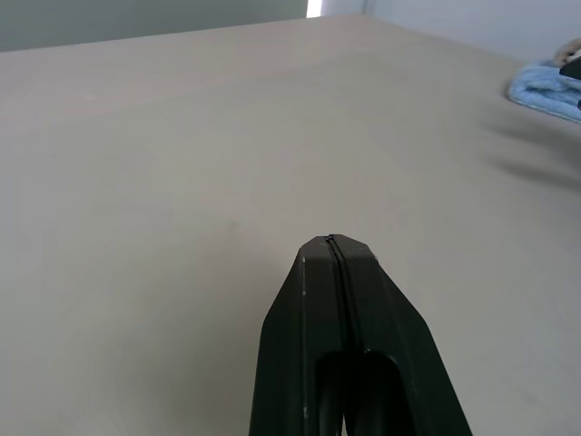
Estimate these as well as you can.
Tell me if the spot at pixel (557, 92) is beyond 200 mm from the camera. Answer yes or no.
Yes.
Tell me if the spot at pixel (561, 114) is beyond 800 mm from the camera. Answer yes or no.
No.
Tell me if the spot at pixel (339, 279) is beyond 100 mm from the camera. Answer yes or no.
No.
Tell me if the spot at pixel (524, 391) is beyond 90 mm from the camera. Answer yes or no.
Yes.
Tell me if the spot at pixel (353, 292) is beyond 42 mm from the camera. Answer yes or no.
Yes.
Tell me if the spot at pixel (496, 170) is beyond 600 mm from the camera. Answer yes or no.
No.
